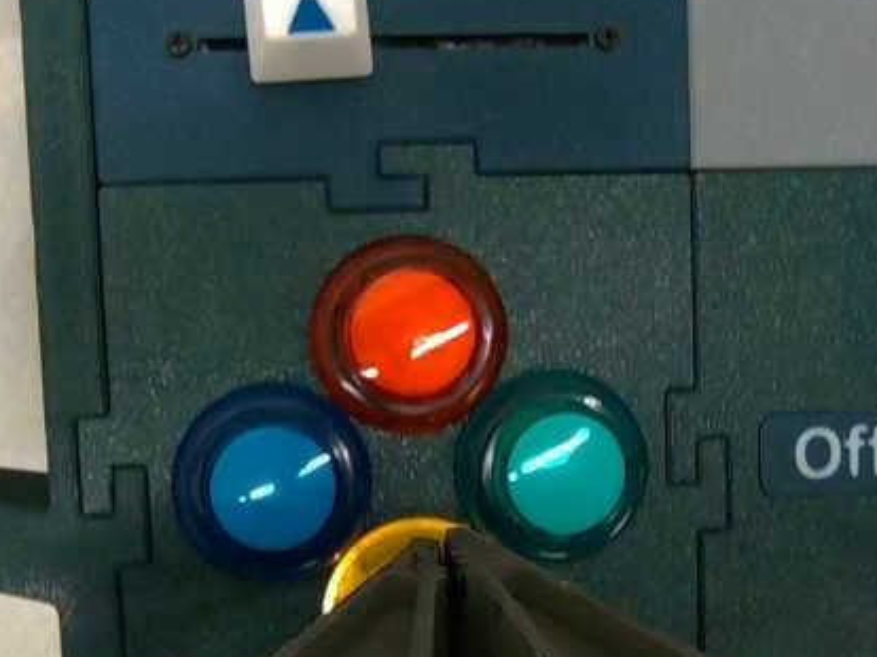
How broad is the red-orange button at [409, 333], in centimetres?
Maybe 3.2 centimetres.
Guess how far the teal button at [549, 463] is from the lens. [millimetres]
About 149 millimetres from the camera.
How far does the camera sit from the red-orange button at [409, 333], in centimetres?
It's about 14.5 centimetres away.
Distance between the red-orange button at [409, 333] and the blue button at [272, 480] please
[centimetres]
~3.2 centimetres
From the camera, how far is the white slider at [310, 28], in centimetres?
I'd estimate 13.5 centimetres.
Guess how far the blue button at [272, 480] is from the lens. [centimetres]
Approximately 14.5 centimetres.
